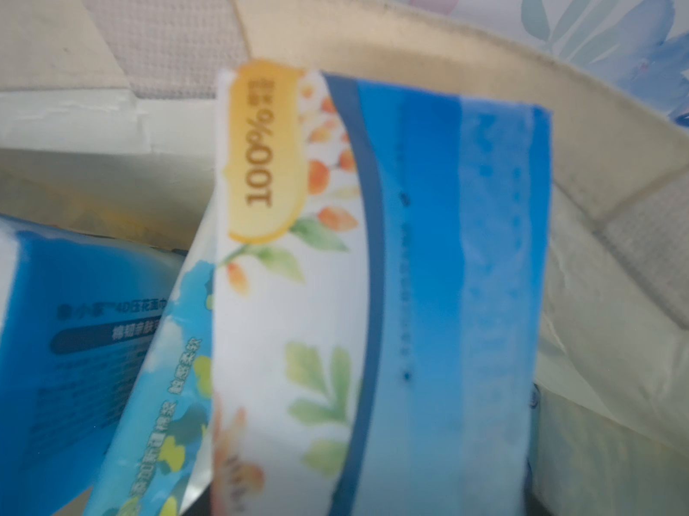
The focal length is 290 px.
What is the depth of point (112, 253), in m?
0.101
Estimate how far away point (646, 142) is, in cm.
7.5
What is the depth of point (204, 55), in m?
0.088
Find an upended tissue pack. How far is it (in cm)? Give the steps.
Position in the image: (72, 294)
Endpoints: (79, 234), (79, 493)
Span in the image = 493 - 234 = 259 px
Physical span ≈ 8.5 cm
Distance from the camera = focal length * physical span / span in the image = 290 * 8.5 / 259 = 9.5 cm
